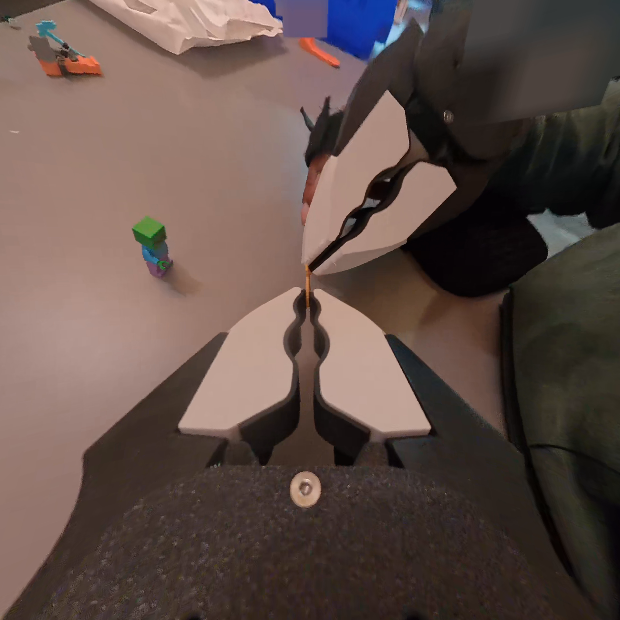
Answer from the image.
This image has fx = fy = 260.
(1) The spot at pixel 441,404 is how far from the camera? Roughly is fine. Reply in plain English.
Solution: About 7 centimetres.
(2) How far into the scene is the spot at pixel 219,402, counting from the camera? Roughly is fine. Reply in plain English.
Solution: 7 centimetres, roughly.
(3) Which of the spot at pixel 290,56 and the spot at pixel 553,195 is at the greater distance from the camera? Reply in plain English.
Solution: The farther one is the spot at pixel 290,56.
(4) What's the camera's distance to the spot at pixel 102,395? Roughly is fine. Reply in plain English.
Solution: The spot at pixel 102,395 sits about 14 centimetres away.
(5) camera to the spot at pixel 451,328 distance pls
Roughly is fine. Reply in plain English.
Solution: Looks like 23 centimetres.
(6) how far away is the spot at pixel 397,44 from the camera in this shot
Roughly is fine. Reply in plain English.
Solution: Depth: 12 centimetres.
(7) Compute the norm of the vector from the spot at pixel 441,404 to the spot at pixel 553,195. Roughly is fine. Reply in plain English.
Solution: Best guess: 34 centimetres.
